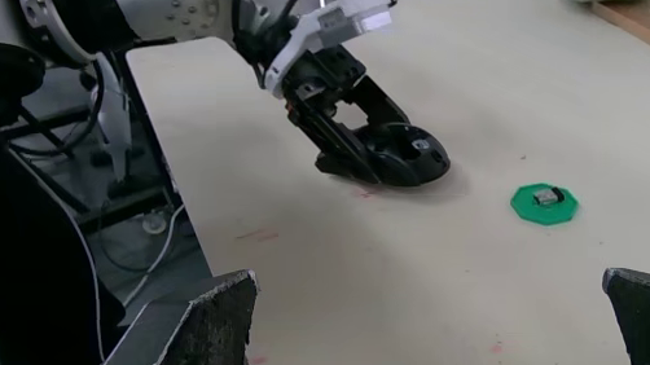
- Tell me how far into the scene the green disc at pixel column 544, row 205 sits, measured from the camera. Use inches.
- 14.8 in
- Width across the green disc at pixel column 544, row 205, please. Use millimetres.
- 45 mm
